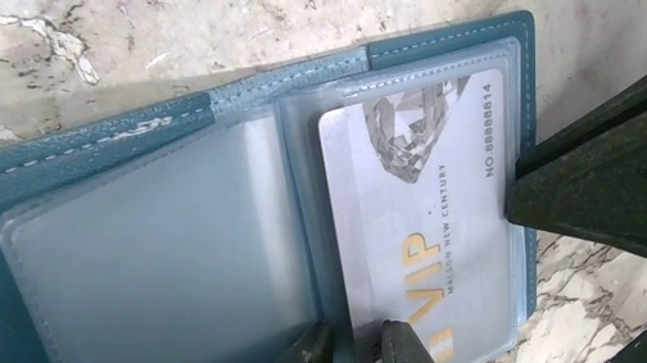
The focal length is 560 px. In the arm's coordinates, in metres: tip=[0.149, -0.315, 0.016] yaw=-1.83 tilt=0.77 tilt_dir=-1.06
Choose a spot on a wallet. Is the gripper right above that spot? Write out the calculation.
Wallet: at (96, 317)
Where the gripper would land: (356, 332)
Gap right in the picture ~ -0.060 m
Gap up in the picture ~ 0.020 m
Picture right, in the arm's axes = (cos(yaw), sin(yaw)) = (cos(-1.83), sin(-1.83)) = (-0.256, -0.967)
Picture up, in the arm's axes = (-sin(yaw), cos(yaw)) = (0.967, -0.256)
Move = gap right * picture right + gap up * picture up = -0.060 * (-0.256, -0.967) + 0.020 * (0.967, -0.256) = (0.035, 0.053) m
New position = tip + move = (0.149, -0.315) + (0.035, 0.053) = (0.184, -0.262) m
Length of the move = sqrt(0.035**2 + 0.053**2) = 0.064 m
Lined up (within 0.02 m)? 0.064 >= 0.02, so no
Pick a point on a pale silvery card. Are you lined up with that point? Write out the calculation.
Pale silvery card: at (414, 144)
Where the gripper would land: (356, 332)
Gap right in the picture ~ 0.017 m
Gap up in the picture ~ 0.049 m
Picture right, in the arm's axes = (cos(yaw), sin(yaw)) = (cos(-1.83), sin(-1.83)) = (-0.256, -0.967)
Picture up, in the arm's axes = (-sin(yaw), cos(yaw)) = (0.967, -0.256)
Move = gap right * picture right + gap up * picture up = 0.017 * (-0.256, -0.967) + 0.049 * (0.967, -0.256) = (0.043, -0.029) m
New position = tip + move = (0.149, -0.315) + (0.043, -0.029) = (0.192, -0.344) m
Length of the move = sqrt(0.043**2 + (-0.029)**2) = 0.052 m
Lined up (within 0.02 m)? 0.052 >= 0.02, so no
